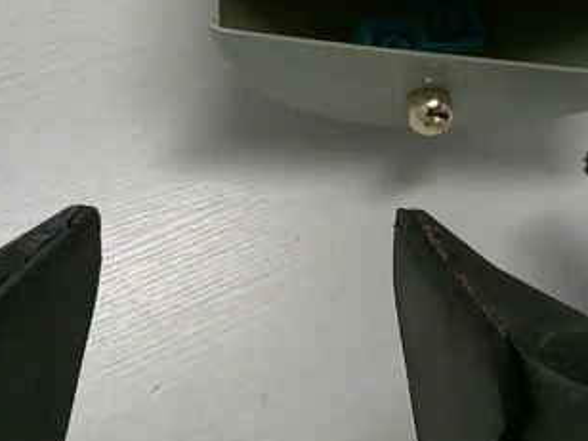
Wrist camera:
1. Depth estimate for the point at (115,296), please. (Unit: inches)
13.7
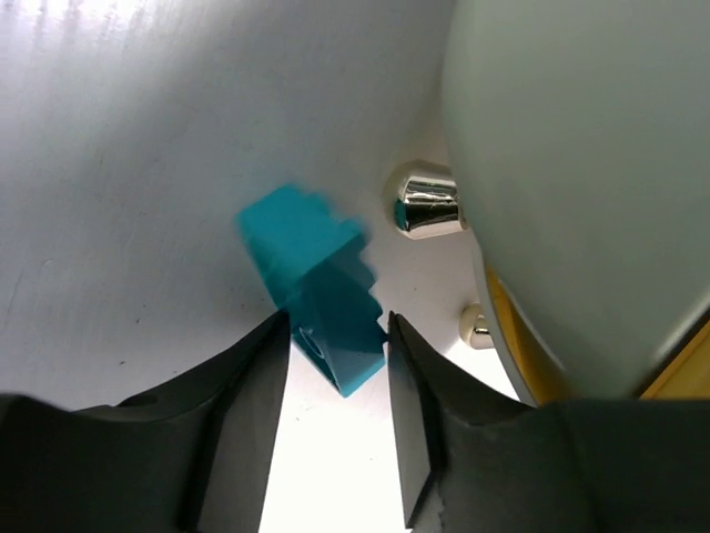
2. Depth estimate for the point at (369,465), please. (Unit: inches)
11.7
